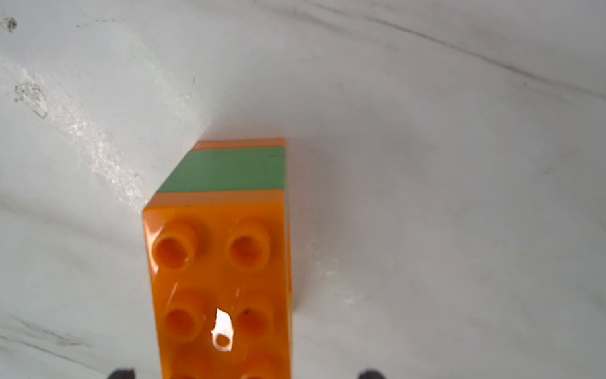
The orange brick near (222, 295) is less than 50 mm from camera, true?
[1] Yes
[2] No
2
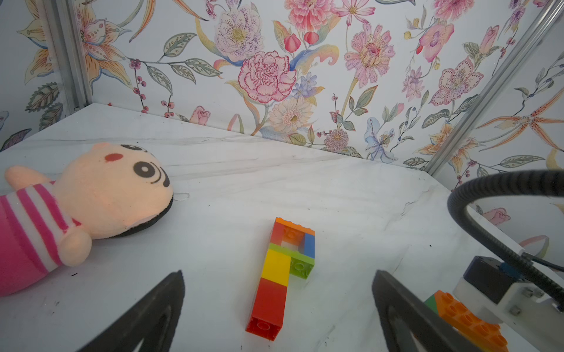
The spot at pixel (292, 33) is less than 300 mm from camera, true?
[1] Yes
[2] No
2
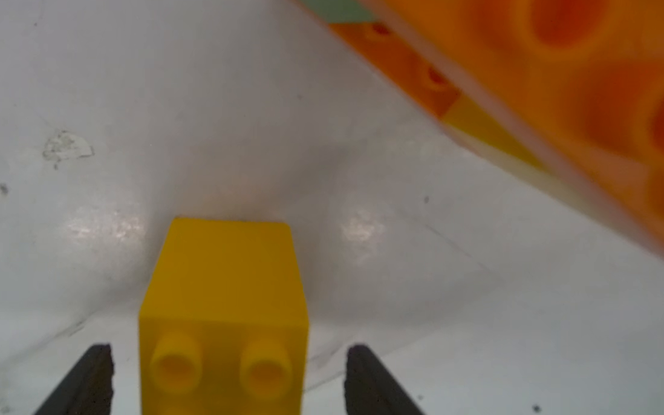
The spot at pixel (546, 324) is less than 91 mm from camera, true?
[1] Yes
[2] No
2
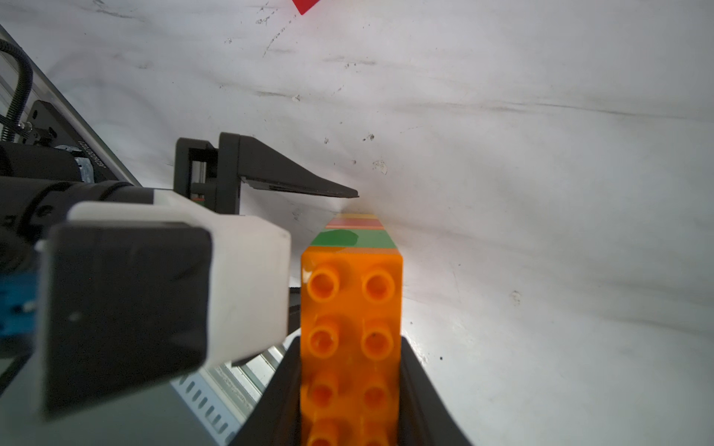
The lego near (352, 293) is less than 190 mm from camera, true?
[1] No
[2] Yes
2
